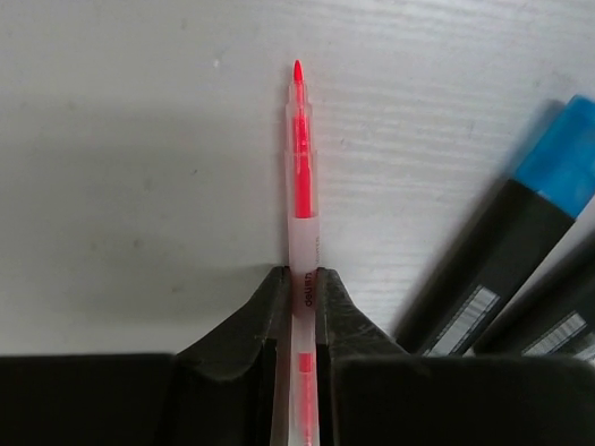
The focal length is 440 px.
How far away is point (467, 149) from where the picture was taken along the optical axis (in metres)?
0.143

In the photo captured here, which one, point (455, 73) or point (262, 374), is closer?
point (262, 374)

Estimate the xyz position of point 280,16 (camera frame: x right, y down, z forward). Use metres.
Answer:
(-0.005, -0.059, 0.127)

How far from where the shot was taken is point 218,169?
0.455 ft

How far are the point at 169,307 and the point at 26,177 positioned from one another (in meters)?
0.058

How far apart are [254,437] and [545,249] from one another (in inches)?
4.73

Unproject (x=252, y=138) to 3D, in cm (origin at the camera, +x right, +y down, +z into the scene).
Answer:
(-1.4, -2.6, 13.7)

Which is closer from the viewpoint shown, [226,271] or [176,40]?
[176,40]

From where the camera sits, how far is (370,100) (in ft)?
0.445

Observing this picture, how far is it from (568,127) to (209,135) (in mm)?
110

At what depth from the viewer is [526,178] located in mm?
136

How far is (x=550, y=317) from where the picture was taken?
0.498 ft

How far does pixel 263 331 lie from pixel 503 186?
0.321 feet

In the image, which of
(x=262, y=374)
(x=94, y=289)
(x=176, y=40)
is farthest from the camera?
(x=94, y=289)

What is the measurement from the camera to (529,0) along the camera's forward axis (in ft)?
0.427

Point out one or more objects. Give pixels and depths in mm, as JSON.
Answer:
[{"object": "thin red pen", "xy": [299, 165], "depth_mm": 136}, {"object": "blue-capped highlighter", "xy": [537, 222], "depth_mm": 136}]

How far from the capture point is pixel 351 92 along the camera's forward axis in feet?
0.442

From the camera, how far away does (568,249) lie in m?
0.157
